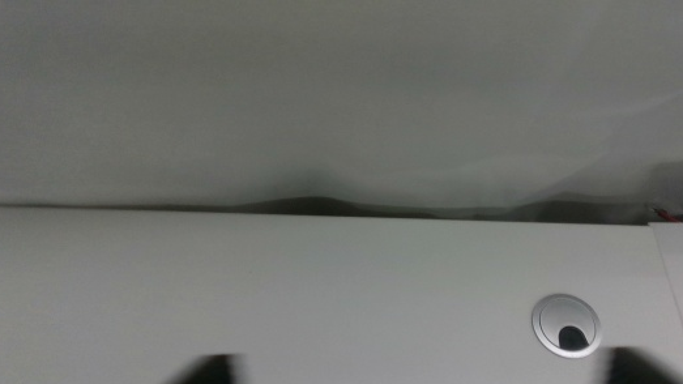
Question: open gripper how much for the round grommet at column 566, row 320, in centimeters? No need to be exact. Reply in plain English.
Answer: Probably around 6 cm.

Question: Quick one: depth of the round grommet at column 566, row 320, in centimeters? No need to be exact. Reply in plain English.
Answer: Its depth is about 47 cm.

